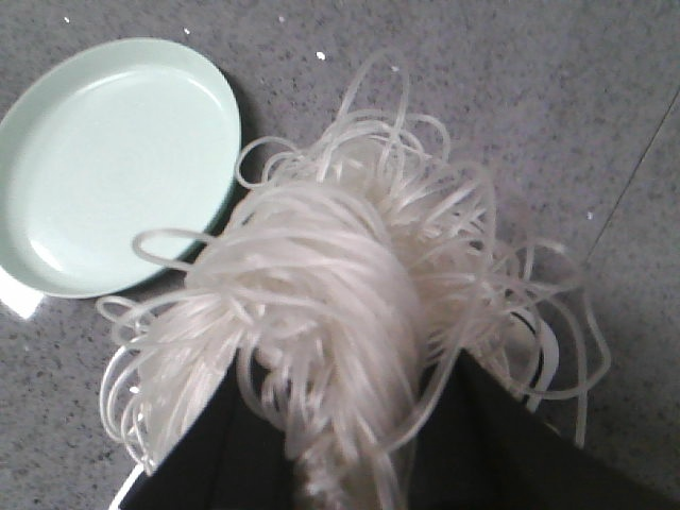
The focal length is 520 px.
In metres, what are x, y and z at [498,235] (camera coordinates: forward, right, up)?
(0.293, 0.091, 0.004)

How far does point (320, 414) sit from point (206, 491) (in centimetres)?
2.9

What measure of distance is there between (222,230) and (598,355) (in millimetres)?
219

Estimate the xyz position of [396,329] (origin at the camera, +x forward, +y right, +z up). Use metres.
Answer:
(0.107, 0.012, -0.018)

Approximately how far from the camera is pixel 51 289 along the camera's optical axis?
12.41 inches

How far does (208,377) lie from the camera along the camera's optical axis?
12.0cm

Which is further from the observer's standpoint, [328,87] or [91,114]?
[91,114]

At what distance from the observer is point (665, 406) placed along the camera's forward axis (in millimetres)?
248

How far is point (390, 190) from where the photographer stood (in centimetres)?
13.8

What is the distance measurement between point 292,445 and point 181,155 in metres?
0.285

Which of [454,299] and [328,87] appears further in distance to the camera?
[328,87]

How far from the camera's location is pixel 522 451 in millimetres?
76

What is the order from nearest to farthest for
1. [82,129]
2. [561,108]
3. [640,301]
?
[640,301]
[561,108]
[82,129]

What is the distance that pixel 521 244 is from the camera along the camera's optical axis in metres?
0.287

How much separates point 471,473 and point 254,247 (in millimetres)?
65

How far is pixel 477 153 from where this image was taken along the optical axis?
1.033 feet

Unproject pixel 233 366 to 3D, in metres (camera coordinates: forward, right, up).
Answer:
(0.102, -0.020, -0.024)

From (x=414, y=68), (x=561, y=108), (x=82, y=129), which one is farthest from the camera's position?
(x=82, y=129)

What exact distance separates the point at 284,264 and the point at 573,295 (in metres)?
0.211

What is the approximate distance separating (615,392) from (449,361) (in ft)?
0.653

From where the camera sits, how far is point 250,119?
352mm

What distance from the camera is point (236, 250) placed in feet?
0.399

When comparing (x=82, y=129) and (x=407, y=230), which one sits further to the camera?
(x=82, y=129)
